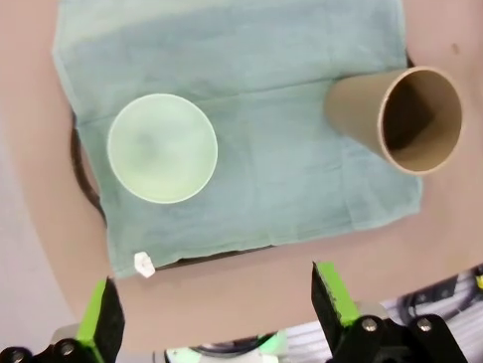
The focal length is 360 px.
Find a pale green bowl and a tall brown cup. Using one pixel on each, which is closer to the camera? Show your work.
Pale green bowl: at (162, 148), depth ≈ 40.6 cm
Tall brown cup: at (403, 120), depth ≈ 36.4 cm
Compare the depths: 36.4 < 40.6
Closer: tall brown cup
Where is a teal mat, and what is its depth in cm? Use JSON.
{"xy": [235, 46], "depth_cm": 38.9}
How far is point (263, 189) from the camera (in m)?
0.432
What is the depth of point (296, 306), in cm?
48.3
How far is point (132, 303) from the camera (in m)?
0.461
